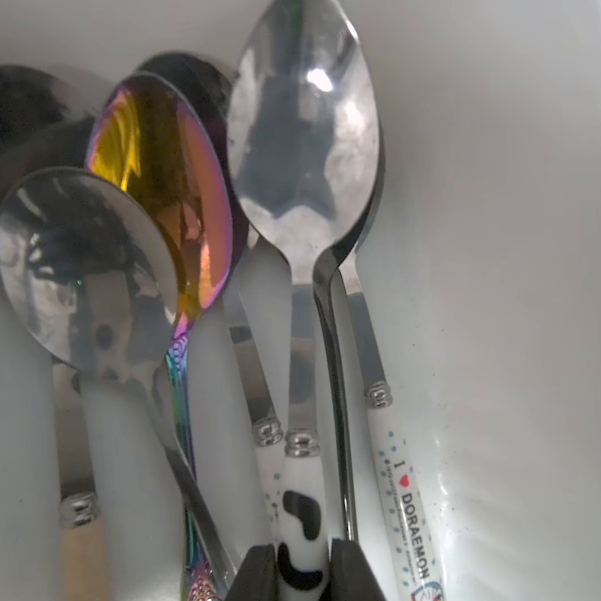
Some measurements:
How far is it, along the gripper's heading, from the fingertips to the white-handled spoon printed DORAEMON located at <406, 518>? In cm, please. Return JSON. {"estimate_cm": 3.1}
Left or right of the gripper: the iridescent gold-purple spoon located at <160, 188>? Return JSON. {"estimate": "left"}
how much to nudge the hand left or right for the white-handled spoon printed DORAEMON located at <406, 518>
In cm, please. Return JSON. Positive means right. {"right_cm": 3.8}
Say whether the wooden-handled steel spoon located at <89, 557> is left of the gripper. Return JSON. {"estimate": true}
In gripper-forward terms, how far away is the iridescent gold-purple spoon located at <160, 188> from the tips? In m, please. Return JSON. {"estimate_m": 0.041}
